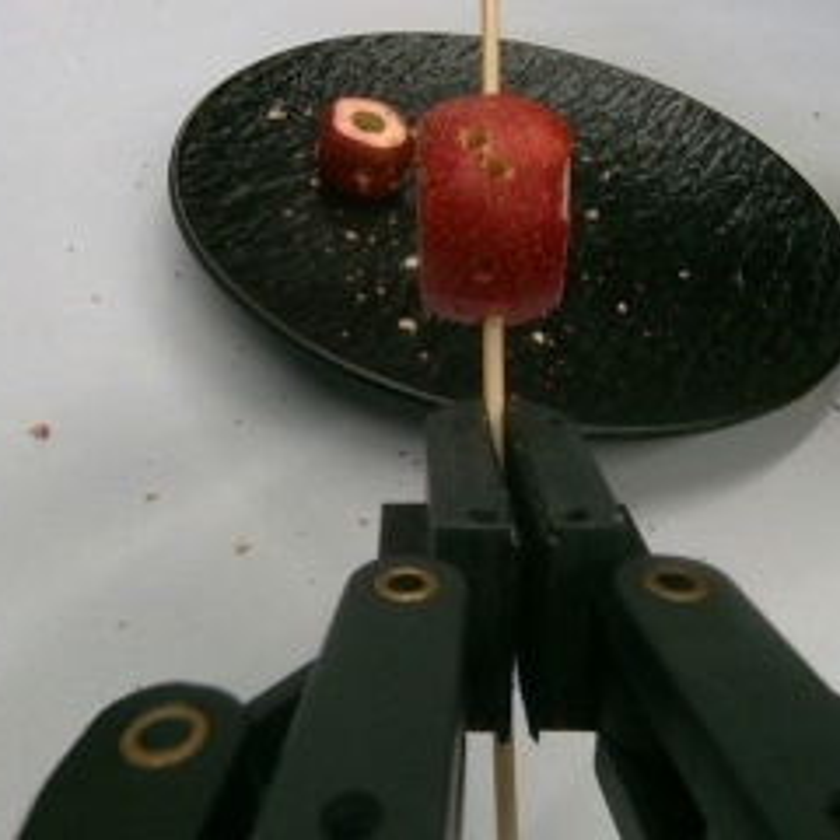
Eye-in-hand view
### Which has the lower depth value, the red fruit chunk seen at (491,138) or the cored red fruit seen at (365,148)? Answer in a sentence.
The red fruit chunk is in front.

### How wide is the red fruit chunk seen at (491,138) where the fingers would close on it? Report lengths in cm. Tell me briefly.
Maybe 1.9cm.

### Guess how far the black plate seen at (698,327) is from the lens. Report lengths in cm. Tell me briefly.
Roughly 21.4cm.

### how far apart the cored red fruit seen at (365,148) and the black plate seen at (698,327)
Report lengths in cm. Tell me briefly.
Looks like 10.9cm.

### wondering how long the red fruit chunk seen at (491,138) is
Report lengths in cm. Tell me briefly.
Best guess, 2.7cm.

